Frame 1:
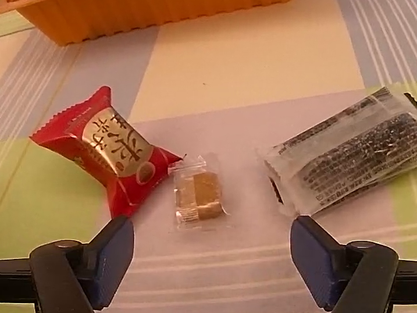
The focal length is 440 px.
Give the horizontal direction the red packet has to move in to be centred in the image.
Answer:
Right.
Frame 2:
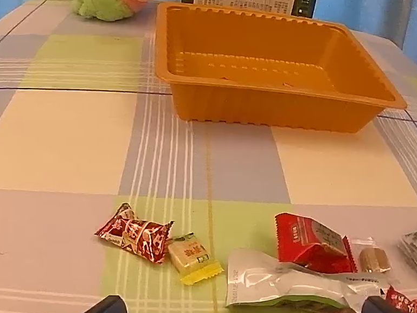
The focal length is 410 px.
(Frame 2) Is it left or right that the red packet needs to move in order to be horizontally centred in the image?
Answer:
Left.
